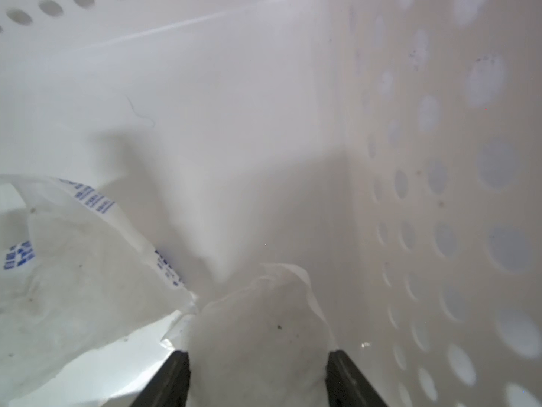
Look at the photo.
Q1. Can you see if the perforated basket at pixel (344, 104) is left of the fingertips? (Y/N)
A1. N

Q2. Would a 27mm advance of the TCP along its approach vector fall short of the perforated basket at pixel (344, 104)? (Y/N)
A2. Y

